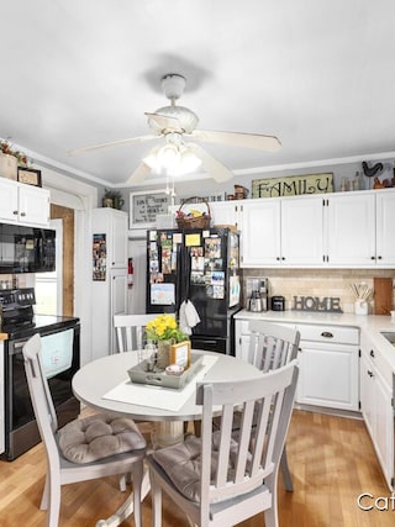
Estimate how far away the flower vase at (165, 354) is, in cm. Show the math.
Opposite edges: (164, 340), (162, 369)
Real span ~ 15.8 cm
Span in pixels = sqrt((164 - 162)**2 + (369 - 340)**2) = 29 px
Focal length ~ 350 px
Distance = focal length * real span / span in pixels = 350 * 15.8 / 29 = 190.7 cm
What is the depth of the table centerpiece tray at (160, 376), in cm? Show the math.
Opposite edges: (127, 371), (200, 370)
Real span ~ 37.0 cm
Span in pixels = sqrt((200 - 127)**2 + (371 - 370)**2) = 73 px
Distance = focal length * real span / span in pixels = 350 * 37.0 / 73 = 177.4 cm
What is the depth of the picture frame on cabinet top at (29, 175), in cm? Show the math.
Opposite edges: (17, 173), (42, 179)
Real span ~ 22.5 cm
Span in pixels = sqrt((42 - 17)**2 + (179 - 173)**2) = 26 px
Distance = focal length * real span / span in pixels = 350 * 22.5 / 26 = 302.9 cm
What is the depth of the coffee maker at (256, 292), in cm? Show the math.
Opposite edges: (256, 276), (256, 312)
Real span ~ 39.3 cm
Span in pixels = 312 - 276 = 36 px
Distance = focal length * real span / span in pixels = 350 * 39.3 / 36 = 382.1 cm
